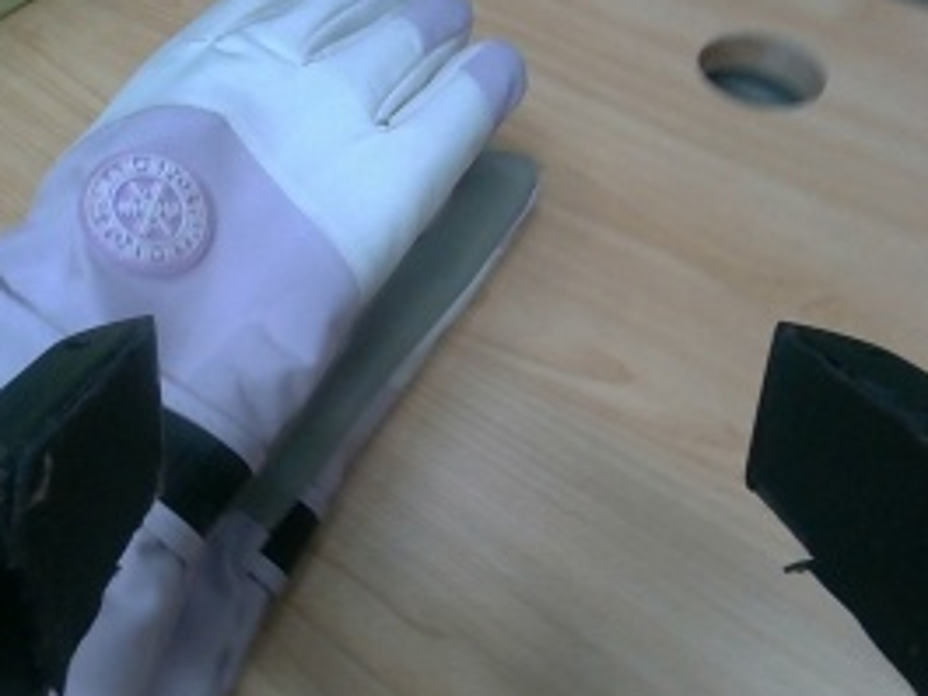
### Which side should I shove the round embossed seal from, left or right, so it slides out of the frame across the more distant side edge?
left

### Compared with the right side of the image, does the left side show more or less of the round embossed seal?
more

